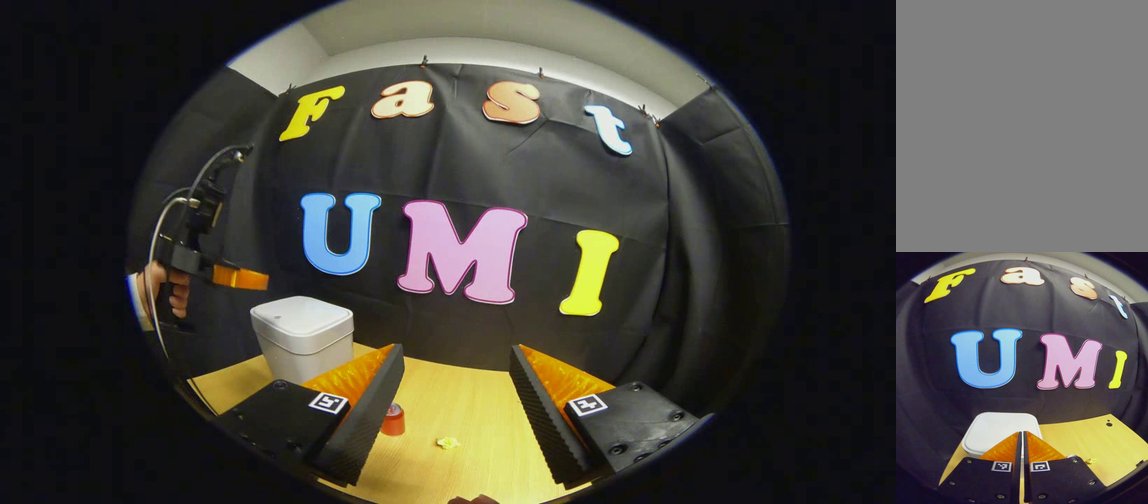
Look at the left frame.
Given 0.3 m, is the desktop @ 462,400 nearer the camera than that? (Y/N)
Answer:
N
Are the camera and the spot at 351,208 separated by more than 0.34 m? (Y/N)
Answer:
Y
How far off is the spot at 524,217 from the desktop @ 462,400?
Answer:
0.650 m
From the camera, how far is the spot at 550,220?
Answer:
About 0.609 m.
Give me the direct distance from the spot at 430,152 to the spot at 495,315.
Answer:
That's roughly 0.603 m.
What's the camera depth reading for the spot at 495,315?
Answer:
Around 0.660 m.
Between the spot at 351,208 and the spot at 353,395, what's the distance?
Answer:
That's roughly 0.682 m.
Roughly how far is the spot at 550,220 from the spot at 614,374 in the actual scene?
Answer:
Around 0.812 m, point to point.
